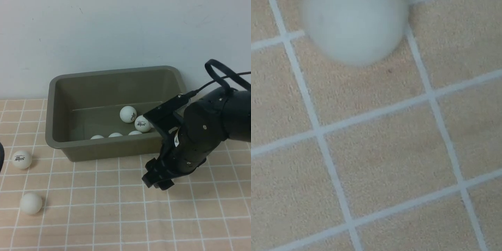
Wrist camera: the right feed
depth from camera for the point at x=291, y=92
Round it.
Maybe 27 centimetres.
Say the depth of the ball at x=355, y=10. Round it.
Looks like 24 centimetres.
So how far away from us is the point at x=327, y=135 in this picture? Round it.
Looks like 27 centimetres.
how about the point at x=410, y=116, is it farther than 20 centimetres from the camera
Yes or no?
Yes
